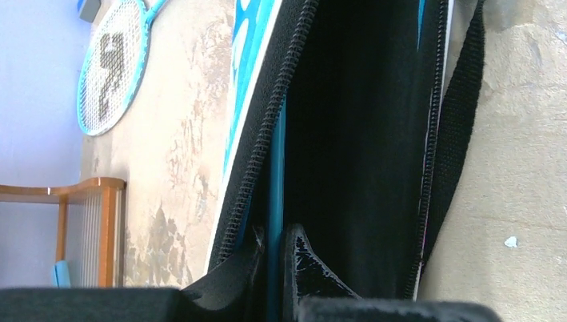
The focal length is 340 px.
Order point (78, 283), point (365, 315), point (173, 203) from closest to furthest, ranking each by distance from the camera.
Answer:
point (365, 315) → point (173, 203) → point (78, 283)

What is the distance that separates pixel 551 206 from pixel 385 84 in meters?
0.100

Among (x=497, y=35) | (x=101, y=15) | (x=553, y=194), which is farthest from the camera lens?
(x=101, y=15)

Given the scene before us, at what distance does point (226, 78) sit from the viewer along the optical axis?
337 mm

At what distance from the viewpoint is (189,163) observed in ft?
1.179

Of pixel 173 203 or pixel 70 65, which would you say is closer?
pixel 173 203

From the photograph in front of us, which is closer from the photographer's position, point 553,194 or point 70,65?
point 553,194

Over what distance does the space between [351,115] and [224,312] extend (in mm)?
153

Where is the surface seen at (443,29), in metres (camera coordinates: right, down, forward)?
(0.080, -0.066, 0.169)

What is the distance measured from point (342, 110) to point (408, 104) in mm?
36

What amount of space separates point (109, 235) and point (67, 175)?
0.228m

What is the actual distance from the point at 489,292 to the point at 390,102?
111 millimetres

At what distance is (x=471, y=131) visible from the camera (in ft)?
0.591

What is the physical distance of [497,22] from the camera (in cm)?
18.0

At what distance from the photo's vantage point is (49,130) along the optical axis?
1.890 feet

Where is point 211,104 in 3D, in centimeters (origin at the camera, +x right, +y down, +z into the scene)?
(-7.1, -5.6, 34.8)

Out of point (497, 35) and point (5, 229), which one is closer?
point (497, 35)

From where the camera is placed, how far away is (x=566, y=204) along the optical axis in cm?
14.8

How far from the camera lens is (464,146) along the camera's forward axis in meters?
0.182

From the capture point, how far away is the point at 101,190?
444 millimetres

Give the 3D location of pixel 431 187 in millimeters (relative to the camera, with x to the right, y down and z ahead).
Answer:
(84, 15, 189)

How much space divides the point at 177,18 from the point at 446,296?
402mm

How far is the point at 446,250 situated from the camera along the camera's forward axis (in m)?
0.180
